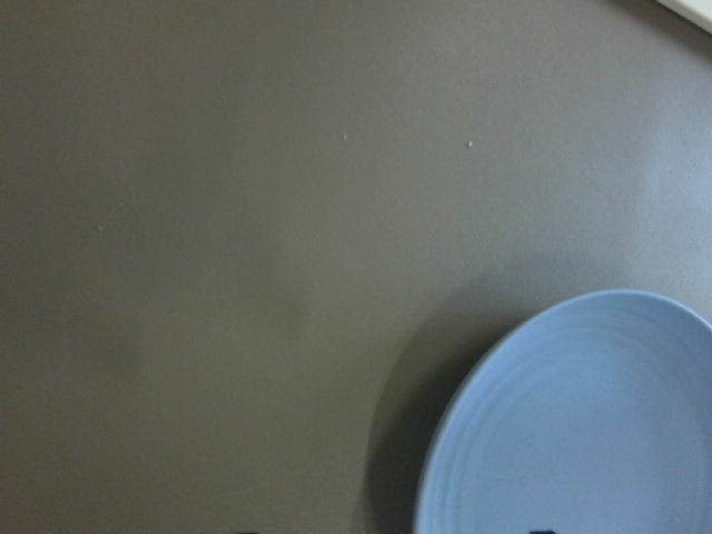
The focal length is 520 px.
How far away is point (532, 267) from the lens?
0.974ft

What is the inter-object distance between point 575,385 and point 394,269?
126 mm

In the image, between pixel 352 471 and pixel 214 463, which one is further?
pixel 352 471

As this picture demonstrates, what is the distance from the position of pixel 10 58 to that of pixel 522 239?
0.262m

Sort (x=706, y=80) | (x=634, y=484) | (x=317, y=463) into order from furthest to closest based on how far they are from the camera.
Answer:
(x=706, y=80) > (x=634, y=484) > (x=317, y=463)

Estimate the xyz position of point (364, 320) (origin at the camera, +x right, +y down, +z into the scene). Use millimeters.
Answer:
(4, 26, 264)

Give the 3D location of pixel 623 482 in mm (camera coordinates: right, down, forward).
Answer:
(159, 127, 308)

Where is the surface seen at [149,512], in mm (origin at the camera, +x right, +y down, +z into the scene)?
(-92, 107, 229)

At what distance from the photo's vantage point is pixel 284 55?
0.822ft

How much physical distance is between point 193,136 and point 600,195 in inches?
9.26

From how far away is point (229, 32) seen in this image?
243mm

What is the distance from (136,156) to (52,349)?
0.090 meters

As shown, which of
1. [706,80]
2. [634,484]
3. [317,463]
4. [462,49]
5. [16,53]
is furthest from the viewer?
[706,80]

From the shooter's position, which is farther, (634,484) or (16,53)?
(634,484)

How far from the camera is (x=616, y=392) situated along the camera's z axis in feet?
0.995

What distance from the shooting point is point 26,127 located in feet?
0.709

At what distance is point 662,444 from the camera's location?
31.5 cm

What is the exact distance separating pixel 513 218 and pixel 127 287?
204 millimetres

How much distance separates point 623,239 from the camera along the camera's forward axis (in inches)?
12.55

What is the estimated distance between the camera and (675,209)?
0.332m

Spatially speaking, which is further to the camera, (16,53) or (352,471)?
(352,471)

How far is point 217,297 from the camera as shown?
241 millimetres

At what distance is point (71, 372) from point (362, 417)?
0.135 meters
